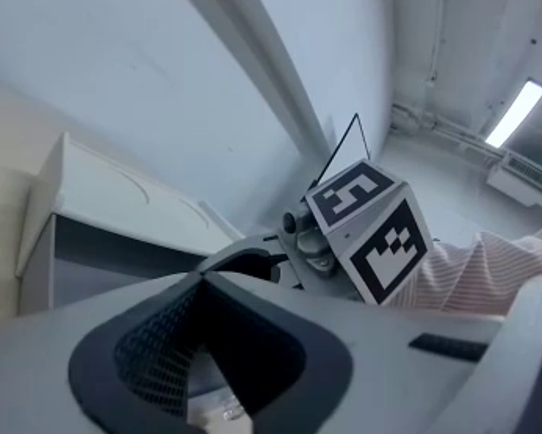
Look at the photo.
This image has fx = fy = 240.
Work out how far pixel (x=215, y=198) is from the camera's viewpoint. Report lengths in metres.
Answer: 1.313
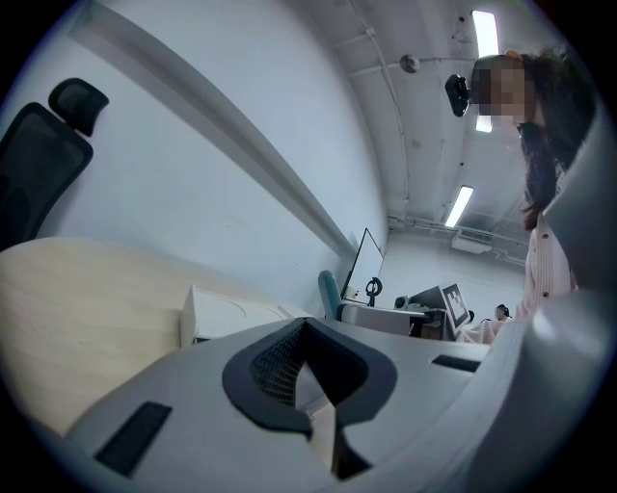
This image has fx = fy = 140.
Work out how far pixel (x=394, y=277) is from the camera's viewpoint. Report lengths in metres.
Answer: 3.454
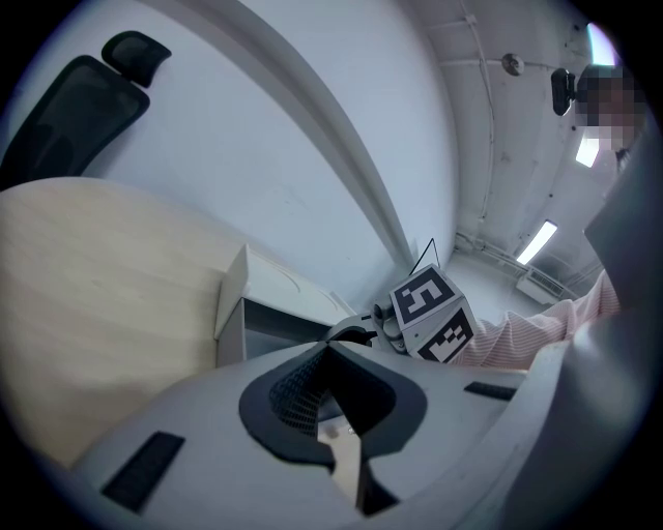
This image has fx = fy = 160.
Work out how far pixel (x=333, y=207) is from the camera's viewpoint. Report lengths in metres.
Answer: 0.940
